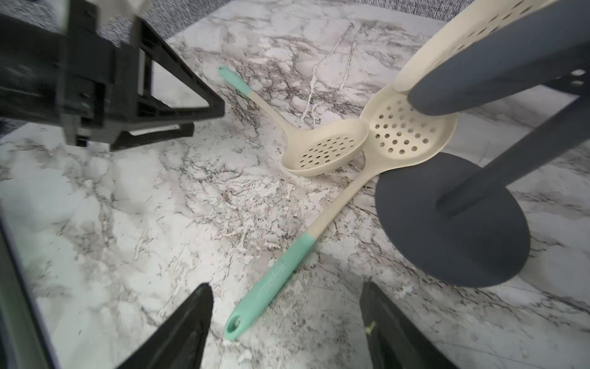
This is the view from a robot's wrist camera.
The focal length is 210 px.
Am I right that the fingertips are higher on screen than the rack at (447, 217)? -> No.
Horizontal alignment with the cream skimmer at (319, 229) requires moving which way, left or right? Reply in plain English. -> Confirmed: right.
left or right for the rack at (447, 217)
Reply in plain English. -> Right, as far as I can tell.
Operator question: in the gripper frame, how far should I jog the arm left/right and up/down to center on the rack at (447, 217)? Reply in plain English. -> In the gripper frame, pointing the fingers straight at the rack at (447, 217) calls for a shift of 16.6 cm to the right and 4.2 cm down.
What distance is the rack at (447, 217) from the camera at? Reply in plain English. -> I'd say 21.6 cm.
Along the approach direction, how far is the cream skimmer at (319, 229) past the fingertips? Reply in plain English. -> About 10.5 cm, forward only.
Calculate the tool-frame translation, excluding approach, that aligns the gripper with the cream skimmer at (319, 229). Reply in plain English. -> The gripper should go 3.1 cm to the right and 4.9 cm down.
